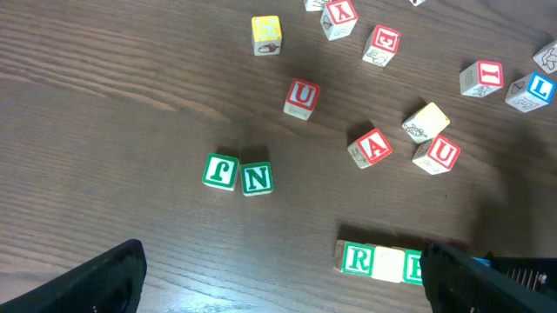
What does the green-faced cube at (221, 166) measure across?
=> Approx. 30 mm.
What's the distance from my viewpoint to the green-faced cube at (221, 166)?
=> Approx. 273 mm.
